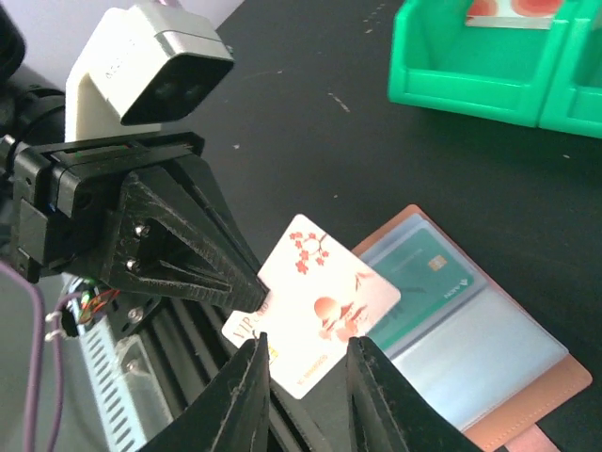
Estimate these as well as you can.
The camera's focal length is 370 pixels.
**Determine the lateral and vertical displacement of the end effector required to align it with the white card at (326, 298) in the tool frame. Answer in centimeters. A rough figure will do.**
Right 1 cm, down 3 cm

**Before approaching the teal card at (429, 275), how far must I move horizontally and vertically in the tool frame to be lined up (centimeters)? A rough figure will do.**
Right 9 cm, down 7 cm

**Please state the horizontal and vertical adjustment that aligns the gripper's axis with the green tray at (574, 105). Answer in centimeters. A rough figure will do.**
Right 17 cm, up 4 cm

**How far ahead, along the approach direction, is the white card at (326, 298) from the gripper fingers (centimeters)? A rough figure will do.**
6 cm

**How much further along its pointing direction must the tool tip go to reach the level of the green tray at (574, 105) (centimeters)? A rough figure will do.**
18 cm

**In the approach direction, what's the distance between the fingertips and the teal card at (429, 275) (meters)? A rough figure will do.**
0.15 m

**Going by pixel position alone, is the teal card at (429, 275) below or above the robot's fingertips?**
Above

